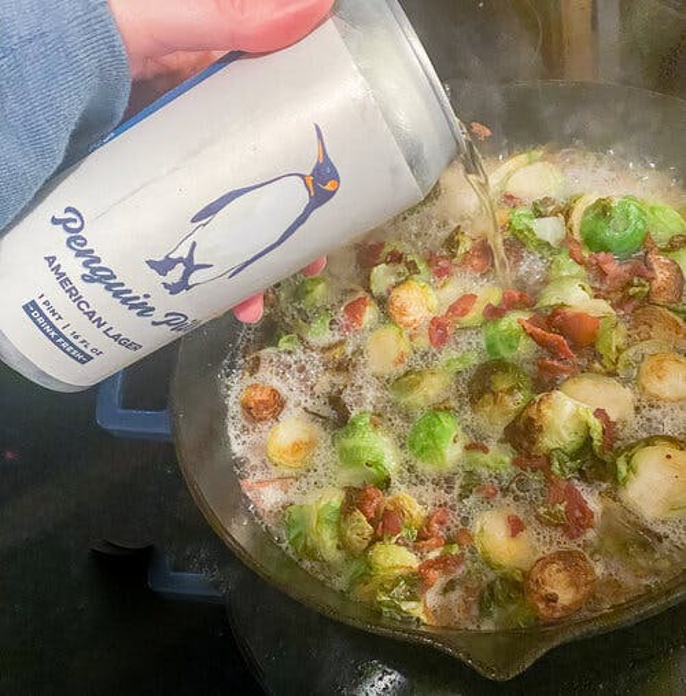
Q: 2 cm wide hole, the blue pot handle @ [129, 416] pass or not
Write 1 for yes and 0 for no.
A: 0
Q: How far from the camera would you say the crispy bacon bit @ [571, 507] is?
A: 59.4 cm.
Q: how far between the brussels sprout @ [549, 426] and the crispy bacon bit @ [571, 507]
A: 3.9 cm.
